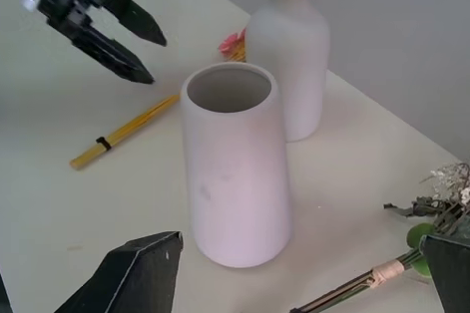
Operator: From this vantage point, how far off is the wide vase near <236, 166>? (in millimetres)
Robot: 235
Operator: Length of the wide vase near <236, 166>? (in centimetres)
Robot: 14.7
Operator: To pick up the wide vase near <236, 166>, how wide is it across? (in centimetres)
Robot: 6.4
